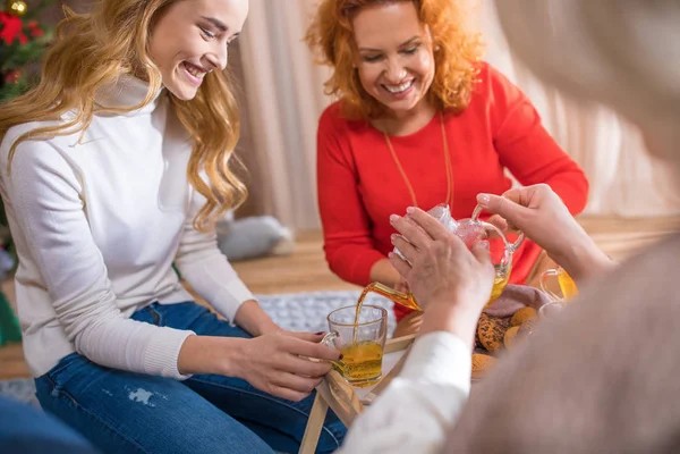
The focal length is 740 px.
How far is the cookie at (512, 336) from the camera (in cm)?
118.4
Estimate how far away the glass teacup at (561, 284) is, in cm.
125.8
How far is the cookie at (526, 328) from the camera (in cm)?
116.8
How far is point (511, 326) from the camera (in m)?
1.229
